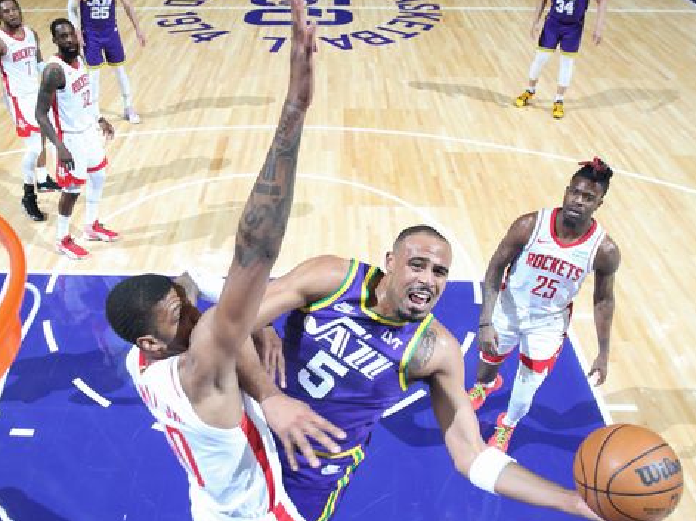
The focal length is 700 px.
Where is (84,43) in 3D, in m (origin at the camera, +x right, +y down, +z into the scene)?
(-3.01, -2.48, 7.79)

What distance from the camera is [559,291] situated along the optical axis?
148 inches

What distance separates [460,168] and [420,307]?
501 centimetres

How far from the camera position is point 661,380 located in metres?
4.86

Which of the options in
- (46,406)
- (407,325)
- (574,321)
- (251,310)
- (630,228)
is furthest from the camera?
(630,228)

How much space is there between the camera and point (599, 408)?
457 centimetres

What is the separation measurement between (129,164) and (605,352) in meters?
5.22

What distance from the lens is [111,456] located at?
3.96 m

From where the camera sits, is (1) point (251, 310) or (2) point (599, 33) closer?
(1) point (251, 310)

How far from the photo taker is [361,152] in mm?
7657

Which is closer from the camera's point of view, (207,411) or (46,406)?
(207,411)

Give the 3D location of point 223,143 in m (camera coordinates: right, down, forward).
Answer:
(-1.40, -1.30, 7.76)

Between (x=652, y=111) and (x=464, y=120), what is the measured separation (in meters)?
2.33

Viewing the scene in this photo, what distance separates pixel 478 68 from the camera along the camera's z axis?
1007 cm

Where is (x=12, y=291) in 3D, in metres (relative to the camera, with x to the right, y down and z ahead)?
(-1.09, 0.10, 2.18)

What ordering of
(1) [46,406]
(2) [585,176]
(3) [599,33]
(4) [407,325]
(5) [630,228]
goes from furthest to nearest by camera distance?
(3) [599,33]
(5) [630,228]
(1) [46,406]
(2) [585,176]
(4) [407,325]

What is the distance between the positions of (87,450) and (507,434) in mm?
2482

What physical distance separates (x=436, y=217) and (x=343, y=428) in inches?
154

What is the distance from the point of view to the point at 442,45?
10958 millimetres

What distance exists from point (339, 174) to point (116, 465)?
4.06 m

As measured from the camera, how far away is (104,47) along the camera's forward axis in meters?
7.87

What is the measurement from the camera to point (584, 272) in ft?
12.1

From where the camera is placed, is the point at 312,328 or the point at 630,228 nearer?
the point at 312,328
